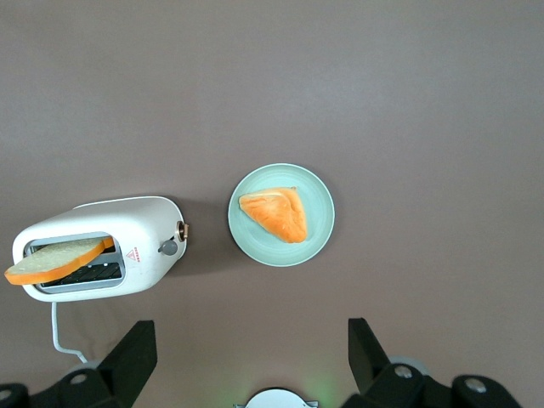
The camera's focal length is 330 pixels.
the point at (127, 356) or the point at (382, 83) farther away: The point at (382, 83).
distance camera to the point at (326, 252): 0.65 m.
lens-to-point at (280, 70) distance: 0.59 m.
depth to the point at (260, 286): 0.67 m.
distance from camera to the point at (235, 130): 0.61 m.
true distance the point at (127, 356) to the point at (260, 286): 0.57 m.
